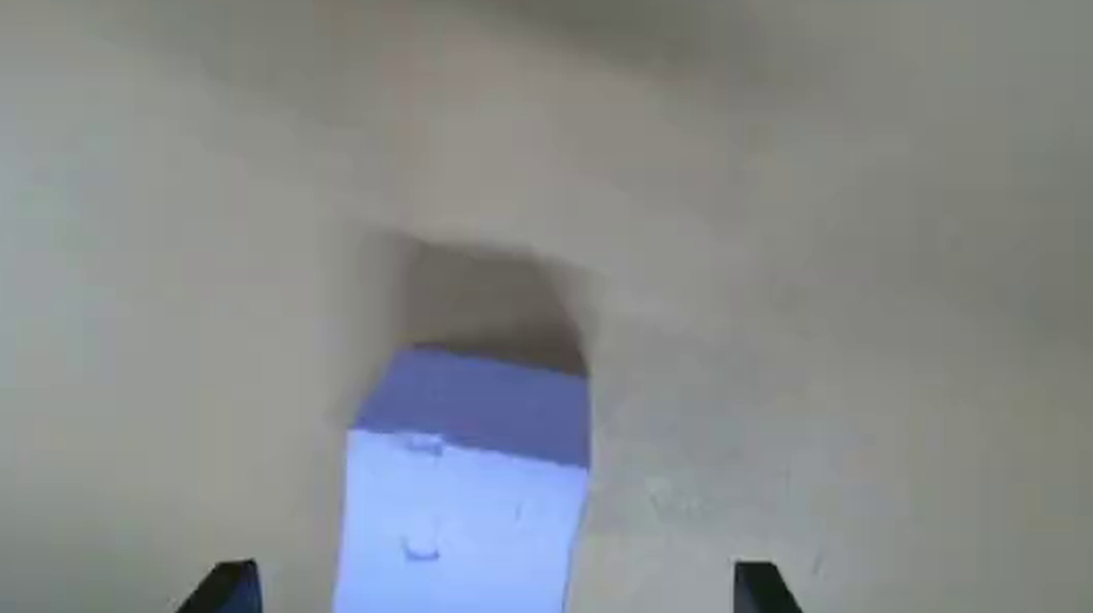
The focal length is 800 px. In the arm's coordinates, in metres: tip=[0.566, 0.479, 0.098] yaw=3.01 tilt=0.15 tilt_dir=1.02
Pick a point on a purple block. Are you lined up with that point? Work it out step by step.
Purple block: at (470, 448)
Going straight down, the gripper lands at: (518, 496)
Offset right in the image ≈ -0.011 m
Offset up in the image ≈ 0.012 m
Image right, in the arm's axes = (cos(yaw), sin(yaw)) = (cos(3.01), sin(3.01)) = (-0.991, 0.131)
Image up, in the arm's axes = (-sin(yaw), cos(yaw)) = (-0.131, -0.991)
Move = offset right × image right + offset up × image up = -0.011 × (-0.991, 0.131) + 0.012 × (-0.131, -0.991) = (0.009, -0.013) m
New position = tip + move = (0.566, 0.479) + (0.009, -0.013) = (0.575, 0.466) m
Length of the move = √(0.009² + (-0.013)²) = 0.016 m
Lined up (within 0.02 m)? 0.016 < 0.02, so yes
